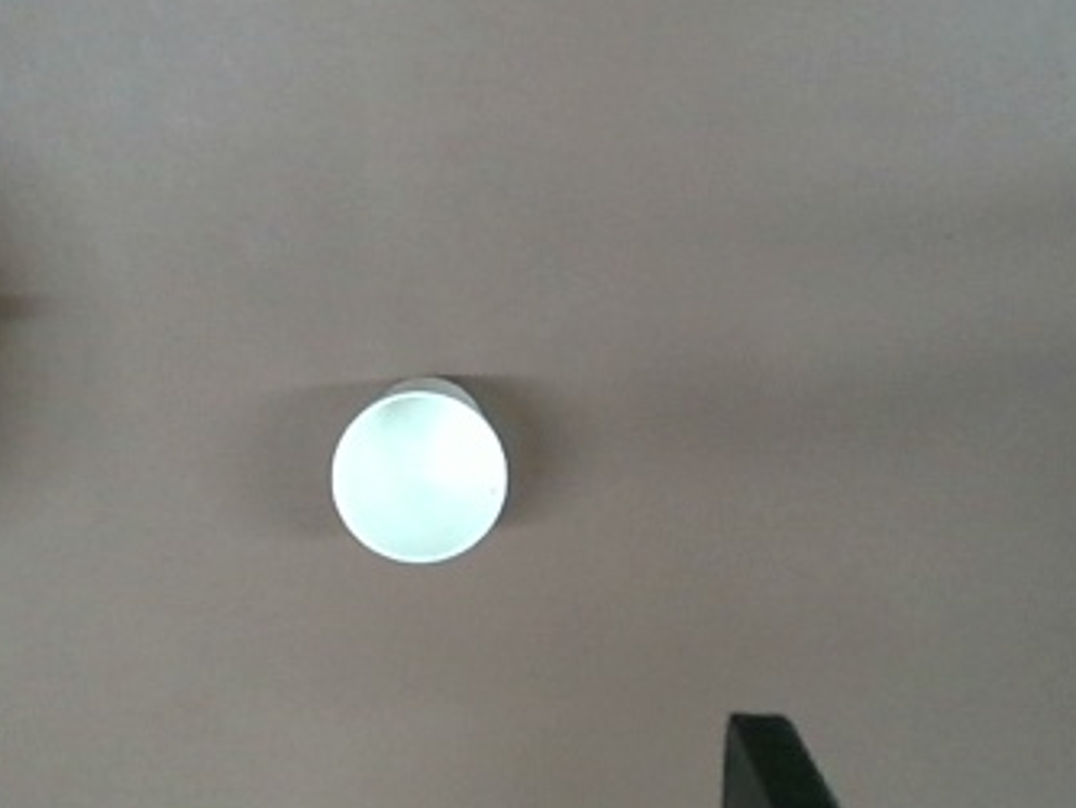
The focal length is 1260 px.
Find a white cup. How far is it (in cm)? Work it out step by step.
Pixel: (418, 470)
Edge pixels: (346, 525), (494, 426)
Span in the image = √((494 - 346)² + (525 - 426)²) = 178 px
True span ≈ 7.8 cm
Depth = focal length · true span / span in the image = 1260 · 7.8 / 178 = 55.2 cm
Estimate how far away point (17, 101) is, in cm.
61.4
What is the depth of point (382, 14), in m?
0.602
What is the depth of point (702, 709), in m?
0.649
